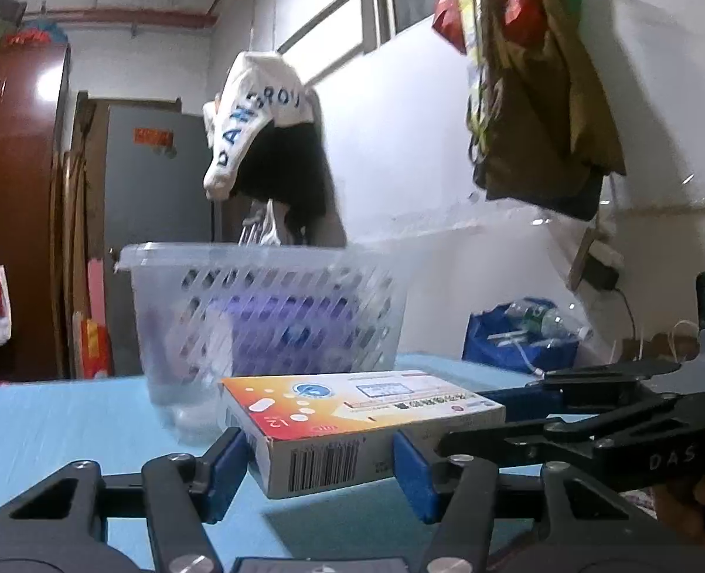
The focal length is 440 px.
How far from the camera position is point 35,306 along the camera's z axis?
187.0 centimetres

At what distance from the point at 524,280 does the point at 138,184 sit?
2.374 meters

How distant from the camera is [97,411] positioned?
0.977ft

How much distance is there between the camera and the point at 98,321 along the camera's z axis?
232.8 cm

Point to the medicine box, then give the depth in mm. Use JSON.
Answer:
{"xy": [355, 419], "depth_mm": 157}

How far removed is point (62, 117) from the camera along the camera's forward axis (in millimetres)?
2186

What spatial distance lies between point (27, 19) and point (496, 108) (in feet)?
10.415

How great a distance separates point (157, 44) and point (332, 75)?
199.0cm

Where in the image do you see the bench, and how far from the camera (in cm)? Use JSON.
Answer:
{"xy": [27, 448], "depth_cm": 20.9}

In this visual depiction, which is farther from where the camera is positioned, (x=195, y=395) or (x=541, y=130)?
(x=541, y=130)

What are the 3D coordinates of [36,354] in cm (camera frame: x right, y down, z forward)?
(-167.1, 31.5, 186.0)

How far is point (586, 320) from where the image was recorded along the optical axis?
2.624 feet

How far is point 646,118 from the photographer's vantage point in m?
0.672

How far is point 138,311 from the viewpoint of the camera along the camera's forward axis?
0.319 m

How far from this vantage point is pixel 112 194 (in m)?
2.358

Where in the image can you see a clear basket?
(261, 308)

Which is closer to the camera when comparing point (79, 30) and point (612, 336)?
point (612, 336)

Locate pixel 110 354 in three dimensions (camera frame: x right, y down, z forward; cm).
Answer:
(-144.8, 38.0, 231.9)

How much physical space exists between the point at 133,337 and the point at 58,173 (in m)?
1.139

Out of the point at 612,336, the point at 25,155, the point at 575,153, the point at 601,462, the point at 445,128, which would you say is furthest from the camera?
the point at 25,155
